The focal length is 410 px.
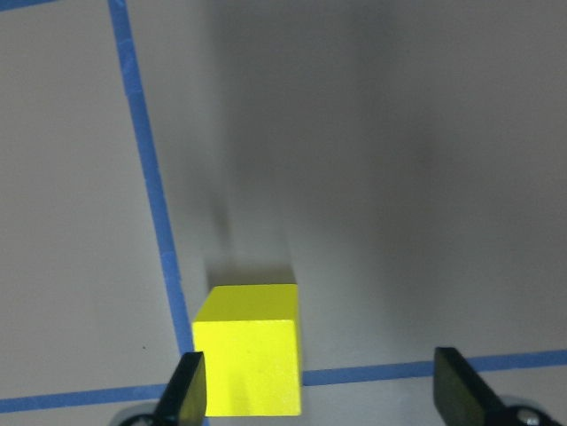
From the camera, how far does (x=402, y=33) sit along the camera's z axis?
0.211 m

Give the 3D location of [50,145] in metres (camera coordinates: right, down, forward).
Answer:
(-0.134, -0.039, 0.233)

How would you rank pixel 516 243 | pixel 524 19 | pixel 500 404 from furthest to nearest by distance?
pixel 516 243 → pixel 524 19 → pixel 500 404

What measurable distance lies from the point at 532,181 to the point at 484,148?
0.105 ft

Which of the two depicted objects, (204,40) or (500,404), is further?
(204,40)

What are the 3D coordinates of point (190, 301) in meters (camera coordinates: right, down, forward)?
(-0.057, 0.052, 0.245)

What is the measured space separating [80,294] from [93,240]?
35 mm

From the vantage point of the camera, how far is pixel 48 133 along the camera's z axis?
23.2 centimetres

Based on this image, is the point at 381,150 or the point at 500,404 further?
the point at 381,150

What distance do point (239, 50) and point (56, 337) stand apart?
0.205 metres

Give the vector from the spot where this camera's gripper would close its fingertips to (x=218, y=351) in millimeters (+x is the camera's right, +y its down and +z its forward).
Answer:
(-45, 8, 37)

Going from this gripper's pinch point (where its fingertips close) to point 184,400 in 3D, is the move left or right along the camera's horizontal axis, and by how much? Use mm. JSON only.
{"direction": "left", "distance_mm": 42}

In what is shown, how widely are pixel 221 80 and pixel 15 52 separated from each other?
116mm

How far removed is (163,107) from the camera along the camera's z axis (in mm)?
225

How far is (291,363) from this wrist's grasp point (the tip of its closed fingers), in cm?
4.1

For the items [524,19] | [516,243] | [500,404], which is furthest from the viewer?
[516,243]

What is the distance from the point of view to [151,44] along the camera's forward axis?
220mm

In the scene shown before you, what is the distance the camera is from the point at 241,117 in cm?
22.4

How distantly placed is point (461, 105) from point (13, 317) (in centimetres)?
29.0

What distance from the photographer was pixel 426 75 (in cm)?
21.4

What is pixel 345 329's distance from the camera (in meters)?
0.242

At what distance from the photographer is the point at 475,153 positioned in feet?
0.720

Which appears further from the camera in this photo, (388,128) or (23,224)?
(23,224)

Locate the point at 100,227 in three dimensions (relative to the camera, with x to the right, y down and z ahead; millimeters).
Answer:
(-108, 8, 240)

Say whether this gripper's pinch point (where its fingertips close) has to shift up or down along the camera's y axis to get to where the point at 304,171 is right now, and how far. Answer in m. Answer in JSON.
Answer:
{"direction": "up", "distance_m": 0.081}

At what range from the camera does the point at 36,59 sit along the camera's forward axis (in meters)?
0.225

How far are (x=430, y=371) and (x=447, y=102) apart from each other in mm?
154
